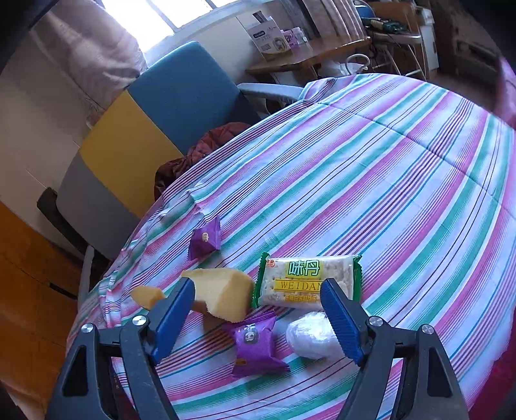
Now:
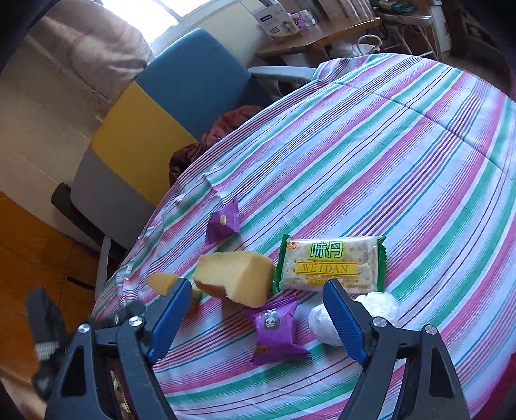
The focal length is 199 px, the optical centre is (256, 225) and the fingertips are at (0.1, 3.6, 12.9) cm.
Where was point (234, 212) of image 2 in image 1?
[216, 229]
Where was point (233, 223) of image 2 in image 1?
[214, 241]
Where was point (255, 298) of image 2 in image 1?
[235, 313]
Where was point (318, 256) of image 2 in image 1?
[295, 274]
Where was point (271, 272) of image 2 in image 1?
[250, 289]
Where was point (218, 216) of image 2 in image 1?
[200, 233]
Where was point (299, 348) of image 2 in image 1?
[278, 361]
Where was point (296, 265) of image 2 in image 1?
[274, 283]
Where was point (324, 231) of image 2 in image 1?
[302, 250]
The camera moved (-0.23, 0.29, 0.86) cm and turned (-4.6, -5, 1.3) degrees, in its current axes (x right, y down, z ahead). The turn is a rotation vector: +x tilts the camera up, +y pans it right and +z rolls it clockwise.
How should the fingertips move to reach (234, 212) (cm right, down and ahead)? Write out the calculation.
Match in image 1: (216, 229)
Lens distortion: small
With the camera's turn undone = (216, 229) rotated by (4.6, 5, -1.3) degrees = (234, 214)
Disparity in y = 214 - 212 = 2 px, too small to triangulate
Depth by eye ~ 27.0 cm
Right of the camera = (x - centre x) * depth / focal length = (234 - 256) * 27.0 / 199 = -3.0 cm
Down from the camera = (y - centre y) * depth / focal length = (212 - 225) * 27.0 / 199 = -1.8 cm
Offset = (right, down, depth) - fingertips = (-3.0, -1.8, 27.0) - (0.1, 3.6, 12.9) = (-3.1, -5.4, 14.1) cm
Is that point where the fingertips would close? no
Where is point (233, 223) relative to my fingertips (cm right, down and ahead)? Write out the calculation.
Match in image 1: (214, 241)
Lens distortion: small
With the camera's turn undone = (214, 241) rotated by (4.6, 5, -1.3) degrees = (232, 226)
Disparity in y = 226 - 223 = 3 px, too small to triangulate
Depth by eye ~ 26.1 cm
Right of the camera ~ -3.2 cm
Down from the camera ~ -0.3 cm
Offset = (right, down, depth) - fingertips = (-3.2, -0.3, 26.1) - (0.1, 3.6, 12.9) = (-3.3, -3.9, 13.2) cm
Is that point where the fingertips would close? no
